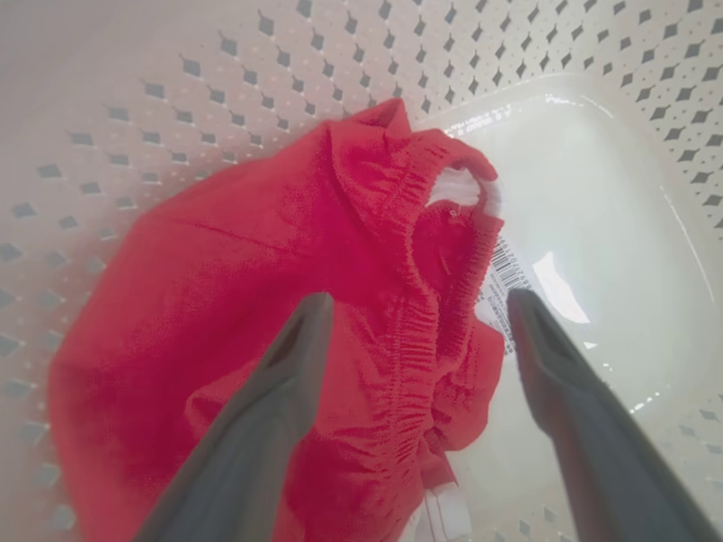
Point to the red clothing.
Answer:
[213,288]

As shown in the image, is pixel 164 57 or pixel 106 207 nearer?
pixel 164 57

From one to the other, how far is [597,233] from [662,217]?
0.032 metres

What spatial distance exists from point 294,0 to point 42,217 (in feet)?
0.388

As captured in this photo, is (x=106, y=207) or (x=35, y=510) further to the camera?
(x=106, y=207)

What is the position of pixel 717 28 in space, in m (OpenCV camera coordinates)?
(0.120, -0.084, 0.128)

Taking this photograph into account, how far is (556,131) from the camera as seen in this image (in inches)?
8.57

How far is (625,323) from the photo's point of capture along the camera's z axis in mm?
207

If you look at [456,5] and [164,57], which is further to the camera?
[456,5]

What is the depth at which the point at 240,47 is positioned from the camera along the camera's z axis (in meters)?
0.164

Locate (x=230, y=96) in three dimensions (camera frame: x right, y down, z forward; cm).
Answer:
(-5.0, -6.9, 18.1)

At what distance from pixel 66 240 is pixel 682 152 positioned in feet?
0.835

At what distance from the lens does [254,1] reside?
0.149m

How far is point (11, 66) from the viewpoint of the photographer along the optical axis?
127 millimetres

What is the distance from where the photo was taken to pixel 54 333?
0.180m

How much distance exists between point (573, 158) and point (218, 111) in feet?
0.559

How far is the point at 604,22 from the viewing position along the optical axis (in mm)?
165

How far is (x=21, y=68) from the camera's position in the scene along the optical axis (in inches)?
5.10
